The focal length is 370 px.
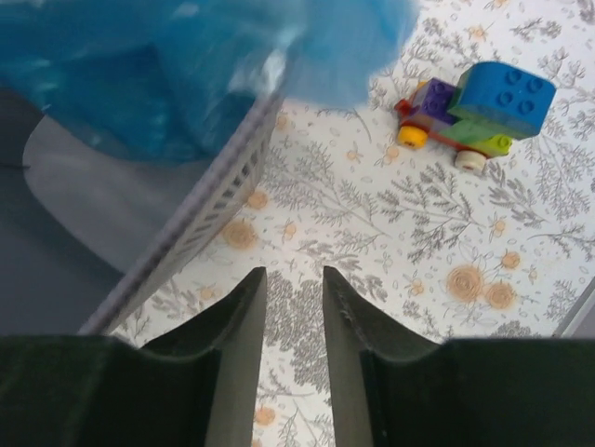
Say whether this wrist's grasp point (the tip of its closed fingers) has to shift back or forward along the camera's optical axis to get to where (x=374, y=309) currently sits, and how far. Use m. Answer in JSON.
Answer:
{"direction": "back", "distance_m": 0.050}

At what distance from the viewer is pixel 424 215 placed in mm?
379

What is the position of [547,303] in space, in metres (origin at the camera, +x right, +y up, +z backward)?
(0.268, -0.081, -0.389)

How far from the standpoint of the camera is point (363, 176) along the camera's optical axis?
1.229 ft

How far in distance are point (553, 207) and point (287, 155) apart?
28.9 centimetres

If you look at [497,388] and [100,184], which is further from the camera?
[100,184]

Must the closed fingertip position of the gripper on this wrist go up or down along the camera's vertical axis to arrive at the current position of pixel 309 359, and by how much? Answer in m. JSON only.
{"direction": "down", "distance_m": 0.117}

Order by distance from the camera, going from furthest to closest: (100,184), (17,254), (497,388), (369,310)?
(100,184), (17,254), (369,310), (497,388)

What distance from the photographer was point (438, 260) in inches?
14.99

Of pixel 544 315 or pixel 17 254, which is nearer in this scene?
pixel 17 254

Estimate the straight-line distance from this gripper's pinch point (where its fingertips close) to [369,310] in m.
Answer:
0.055

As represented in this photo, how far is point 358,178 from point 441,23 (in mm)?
183

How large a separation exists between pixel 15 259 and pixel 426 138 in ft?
1.187

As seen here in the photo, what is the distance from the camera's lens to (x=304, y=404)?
37.6 centimetres

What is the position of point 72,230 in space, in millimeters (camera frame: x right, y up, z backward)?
(-224, -3, -359)

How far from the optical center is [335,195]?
1.225ft

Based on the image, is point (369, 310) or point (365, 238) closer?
point (369, 310)

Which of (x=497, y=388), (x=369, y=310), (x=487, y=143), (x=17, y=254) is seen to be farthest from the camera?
(x=487, y=143)

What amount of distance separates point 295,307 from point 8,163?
0.305 metres

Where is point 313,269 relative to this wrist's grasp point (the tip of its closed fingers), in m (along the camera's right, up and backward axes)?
(0.018, -0.024, -0.224)

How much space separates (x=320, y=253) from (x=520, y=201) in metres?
0.220

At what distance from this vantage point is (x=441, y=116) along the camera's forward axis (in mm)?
309

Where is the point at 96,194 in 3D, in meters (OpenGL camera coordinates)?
(-0.200, 0.033, -0.360)

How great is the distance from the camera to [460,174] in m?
0.381

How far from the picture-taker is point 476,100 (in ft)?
0.849

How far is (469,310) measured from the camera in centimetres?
38.4

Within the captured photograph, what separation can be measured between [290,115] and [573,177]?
309 mm
